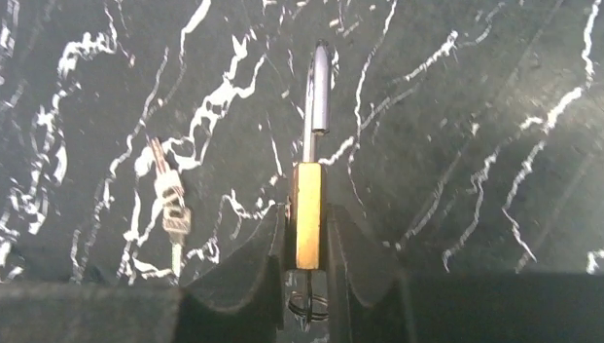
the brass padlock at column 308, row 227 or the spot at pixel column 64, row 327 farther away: brass padlock at column 308, row 227
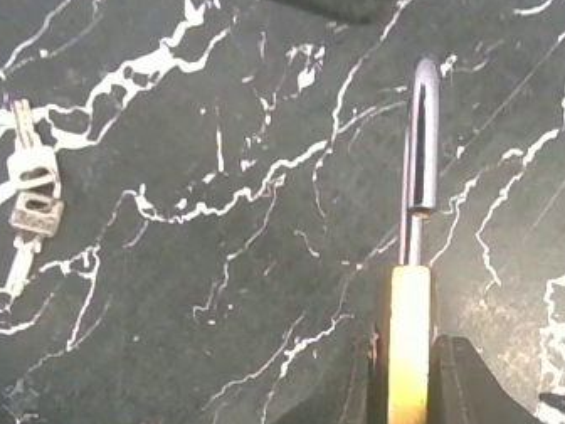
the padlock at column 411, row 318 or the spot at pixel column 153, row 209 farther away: spot at pixel column 153, row 209
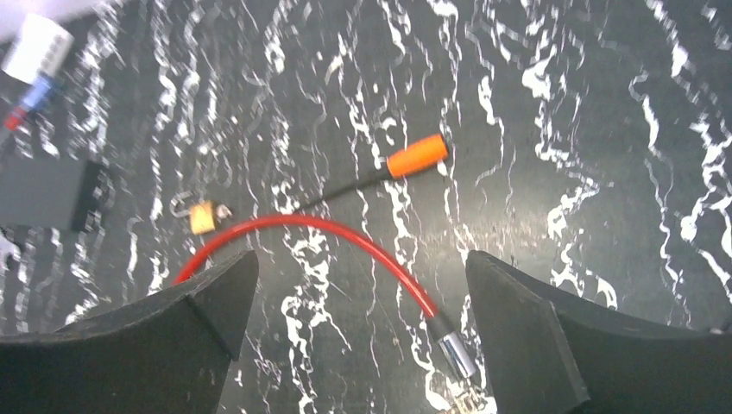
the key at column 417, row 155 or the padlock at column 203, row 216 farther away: padlock
